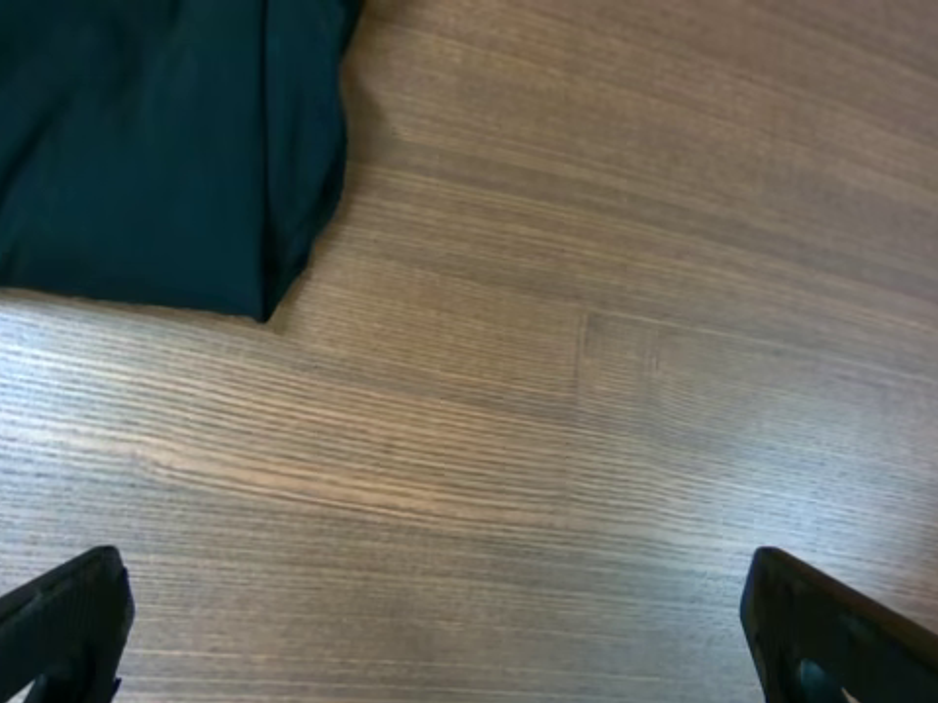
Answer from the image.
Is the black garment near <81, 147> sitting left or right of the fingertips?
Left.
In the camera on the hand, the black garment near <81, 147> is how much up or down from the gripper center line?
4.4 centimetres up.
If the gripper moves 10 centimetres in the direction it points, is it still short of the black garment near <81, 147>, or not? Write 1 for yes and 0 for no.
1
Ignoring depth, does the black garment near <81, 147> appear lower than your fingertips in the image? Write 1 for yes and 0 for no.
0.
